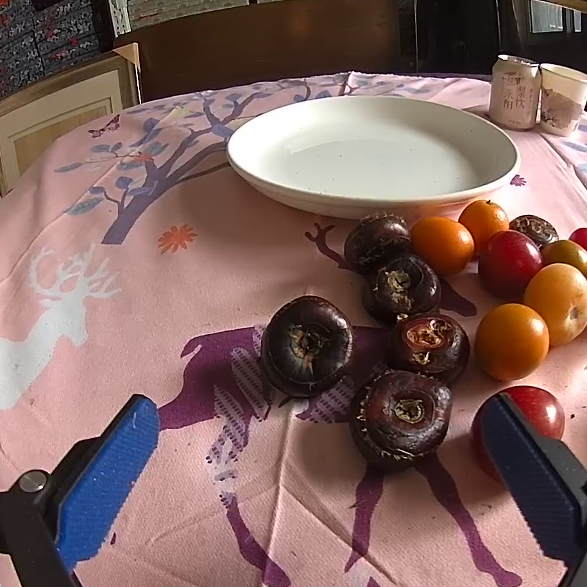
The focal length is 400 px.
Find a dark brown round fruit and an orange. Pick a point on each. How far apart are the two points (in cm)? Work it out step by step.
Dark brown round fruit: at (308, 340), depth ~ 17.7 cm
Orange: at (511, 340), depth ~ 16.2 cm
Difference in the image plane ~ 9.1 cm
Depth difference = 17.7 - 16.2 = 1.5 cm
Distance = sqrt(difference in the image plane**2 + depth difference**2) = sqrt(9.1**2 + 1.5**2) = 9.2 cm
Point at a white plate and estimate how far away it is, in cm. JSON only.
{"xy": [351, 157], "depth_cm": 35.7}
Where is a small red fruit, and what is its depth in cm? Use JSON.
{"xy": [511, 258], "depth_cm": 20.2}
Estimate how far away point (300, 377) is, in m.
0.171
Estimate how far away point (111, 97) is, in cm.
100.4
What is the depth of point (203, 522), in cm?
13.6
